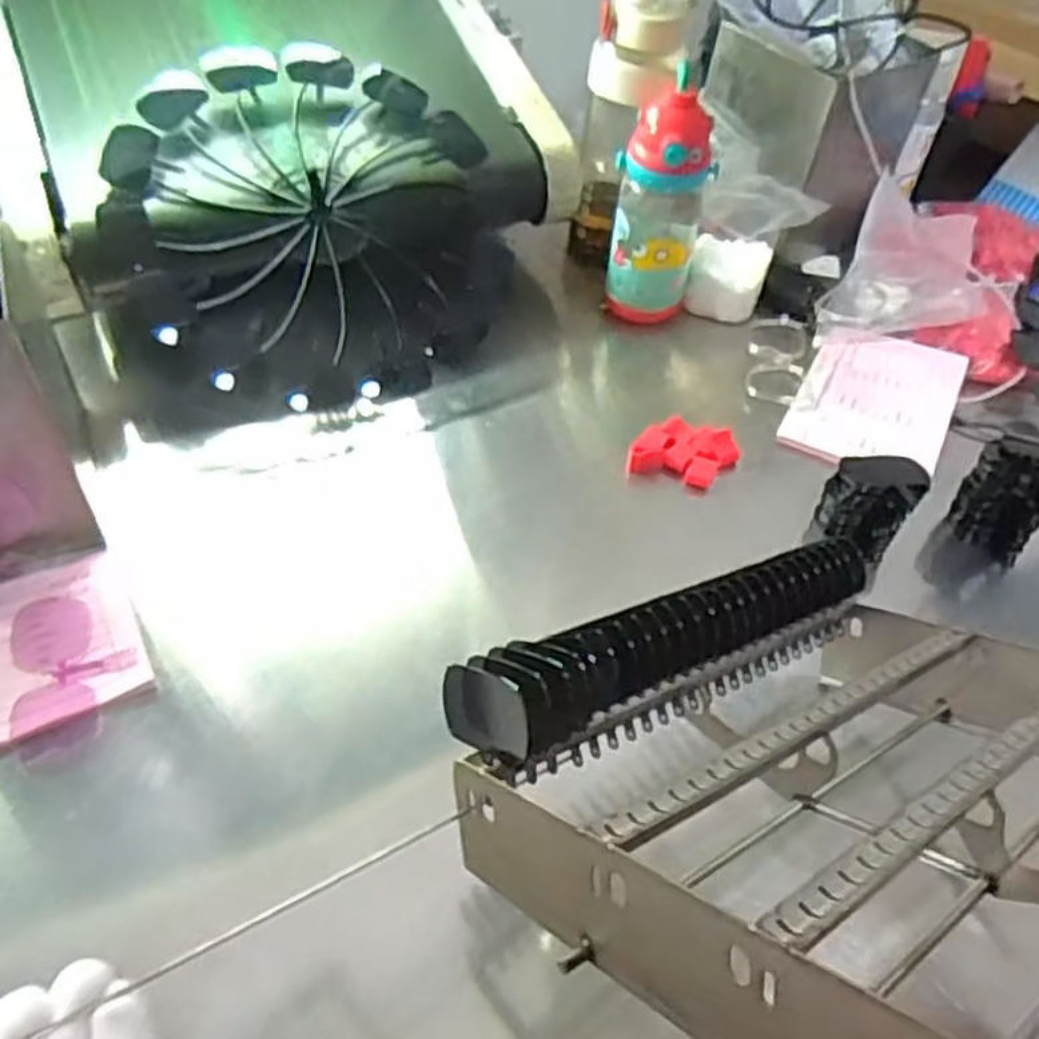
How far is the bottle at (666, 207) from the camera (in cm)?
79.5
